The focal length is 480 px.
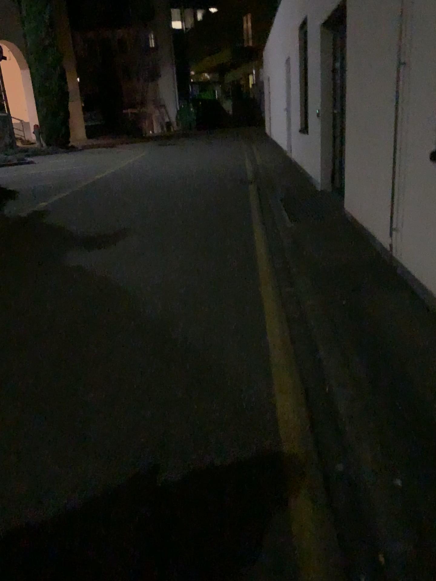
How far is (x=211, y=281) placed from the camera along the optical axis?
3920 mm

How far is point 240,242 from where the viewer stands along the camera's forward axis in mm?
4863

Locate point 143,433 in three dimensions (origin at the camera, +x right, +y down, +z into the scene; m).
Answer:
(-0.33, 0.66, 2.12)

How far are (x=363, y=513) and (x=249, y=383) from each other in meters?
0.92

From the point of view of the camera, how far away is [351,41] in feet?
13.8

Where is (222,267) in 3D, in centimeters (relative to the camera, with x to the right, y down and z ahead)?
(5, -14, 421)

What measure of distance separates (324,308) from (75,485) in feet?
6.55

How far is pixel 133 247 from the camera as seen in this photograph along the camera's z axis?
4895 millimetres

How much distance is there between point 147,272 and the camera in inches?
165

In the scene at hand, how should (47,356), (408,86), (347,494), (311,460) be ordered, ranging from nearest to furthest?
1. (347,494)
2. (311,460)
3. (47,356)
4. (408,86)

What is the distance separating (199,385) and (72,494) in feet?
2.78

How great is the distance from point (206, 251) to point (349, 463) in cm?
305

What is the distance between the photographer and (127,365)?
2707 mm

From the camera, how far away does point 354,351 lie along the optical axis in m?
2.65

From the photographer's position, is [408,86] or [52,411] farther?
[408,86]

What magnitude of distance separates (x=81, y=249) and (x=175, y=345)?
7.82 ft

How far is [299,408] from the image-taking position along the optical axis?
7.36 ft

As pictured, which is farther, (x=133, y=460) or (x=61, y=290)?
(x=61, y=290)

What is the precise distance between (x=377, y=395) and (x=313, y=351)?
0.55 metres

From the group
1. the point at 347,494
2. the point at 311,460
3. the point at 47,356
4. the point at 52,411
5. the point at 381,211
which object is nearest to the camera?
the point at 347,494

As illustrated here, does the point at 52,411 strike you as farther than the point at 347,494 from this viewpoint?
Yes

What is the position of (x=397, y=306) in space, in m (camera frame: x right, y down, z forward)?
(1.17, 0.14, 3.11)

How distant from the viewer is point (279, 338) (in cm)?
292
